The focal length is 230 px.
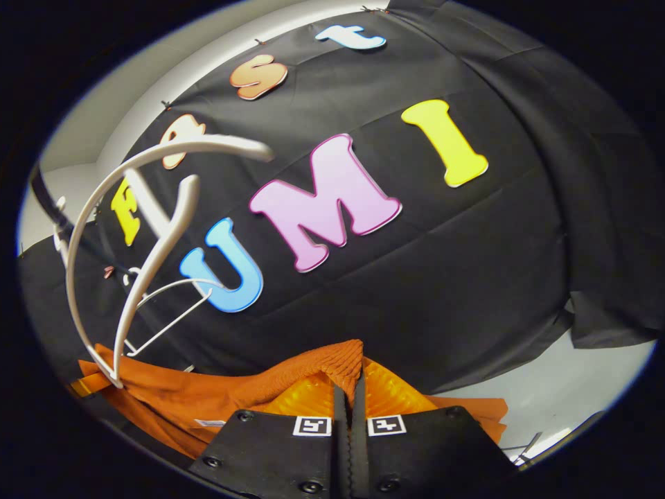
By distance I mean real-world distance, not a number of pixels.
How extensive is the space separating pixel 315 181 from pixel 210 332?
0.724m

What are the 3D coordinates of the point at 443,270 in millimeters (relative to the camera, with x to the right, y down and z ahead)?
(326, 69, 591)

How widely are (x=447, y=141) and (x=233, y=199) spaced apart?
0.674 m

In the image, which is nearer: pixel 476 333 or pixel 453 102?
pixel 453 102

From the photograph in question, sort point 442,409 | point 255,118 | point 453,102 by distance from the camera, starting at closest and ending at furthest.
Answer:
point 442,409 < point 453,102 < point 255,118

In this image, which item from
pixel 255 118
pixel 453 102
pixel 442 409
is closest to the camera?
pixel 442 409

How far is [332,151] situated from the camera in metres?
0.560

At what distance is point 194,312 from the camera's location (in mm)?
711

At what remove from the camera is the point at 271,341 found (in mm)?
706

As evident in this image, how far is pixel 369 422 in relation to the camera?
0.061m

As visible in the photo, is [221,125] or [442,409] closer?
[442,409]

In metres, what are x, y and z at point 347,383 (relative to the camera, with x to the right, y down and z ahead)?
(0.006, 0.079, 0.096)

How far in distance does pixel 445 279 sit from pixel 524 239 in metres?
0.338

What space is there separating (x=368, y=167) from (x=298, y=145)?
22.1cm

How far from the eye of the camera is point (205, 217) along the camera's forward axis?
0.657m

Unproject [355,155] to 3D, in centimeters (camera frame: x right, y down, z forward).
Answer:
(5.8, -29.1, 55.6)

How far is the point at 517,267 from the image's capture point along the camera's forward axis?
0.565 meters

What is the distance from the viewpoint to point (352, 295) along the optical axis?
636mm

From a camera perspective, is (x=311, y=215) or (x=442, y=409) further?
(x=311, y=215)

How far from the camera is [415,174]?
544 mm

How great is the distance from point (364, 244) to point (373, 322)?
283 millimetres

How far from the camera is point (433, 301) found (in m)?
0.620

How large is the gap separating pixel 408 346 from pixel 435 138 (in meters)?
0.767
